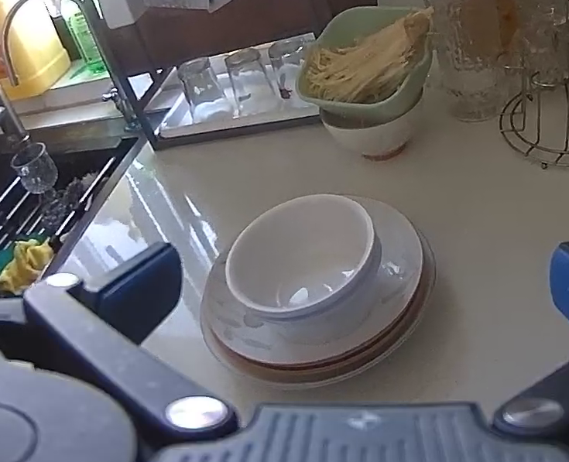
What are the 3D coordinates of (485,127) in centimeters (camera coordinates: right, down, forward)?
(22.8, -11.5, 61.5)

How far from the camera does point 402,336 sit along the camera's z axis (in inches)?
16.29

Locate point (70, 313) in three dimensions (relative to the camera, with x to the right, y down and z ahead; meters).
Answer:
(-0.034, 0.014, 0.086)

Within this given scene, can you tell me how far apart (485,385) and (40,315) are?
37.5 centimetres

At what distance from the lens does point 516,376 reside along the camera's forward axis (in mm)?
391

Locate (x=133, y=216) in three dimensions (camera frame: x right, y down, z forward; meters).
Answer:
(-0.192, -0.013, 0.711)

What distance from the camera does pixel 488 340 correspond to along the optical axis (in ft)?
1.387

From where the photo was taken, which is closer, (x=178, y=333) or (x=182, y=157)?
(x=178, y=333)

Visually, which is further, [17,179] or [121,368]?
[17,179]

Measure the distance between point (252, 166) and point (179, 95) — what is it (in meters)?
0.240

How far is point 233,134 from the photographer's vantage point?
2.541 ft

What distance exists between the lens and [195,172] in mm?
739

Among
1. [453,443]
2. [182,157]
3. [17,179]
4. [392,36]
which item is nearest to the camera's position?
[453,443]

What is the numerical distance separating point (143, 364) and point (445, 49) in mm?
601

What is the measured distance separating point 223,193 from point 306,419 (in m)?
0.631

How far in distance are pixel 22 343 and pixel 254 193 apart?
1.911ft

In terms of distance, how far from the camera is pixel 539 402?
0.060 m

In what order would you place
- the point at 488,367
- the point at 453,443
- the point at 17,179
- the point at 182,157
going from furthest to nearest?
the point at 17,179 > the point at 182,157 > the point at 488,367 > the point at 453,443

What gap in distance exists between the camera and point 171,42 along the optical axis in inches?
30.72

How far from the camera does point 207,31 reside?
75.7 cm

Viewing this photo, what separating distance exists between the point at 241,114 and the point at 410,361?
0.468 m

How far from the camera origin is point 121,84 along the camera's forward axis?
29.43 inches
